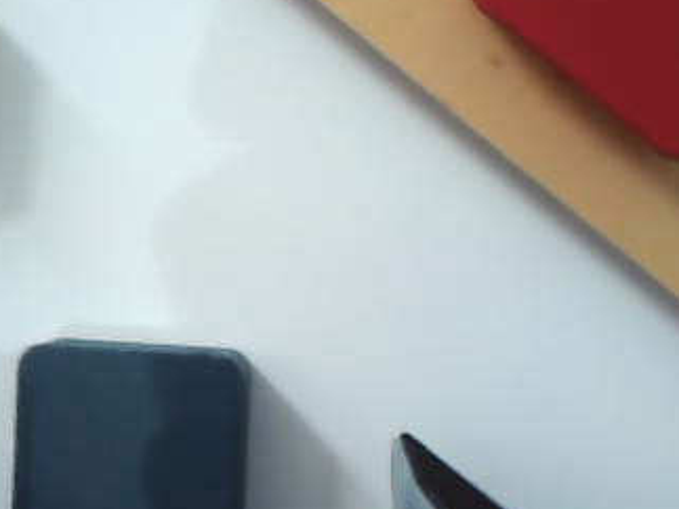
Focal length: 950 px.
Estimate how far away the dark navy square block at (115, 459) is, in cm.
12.9
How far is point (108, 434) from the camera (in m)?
0.129
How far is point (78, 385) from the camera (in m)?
0.129
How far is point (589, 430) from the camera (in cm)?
13.2
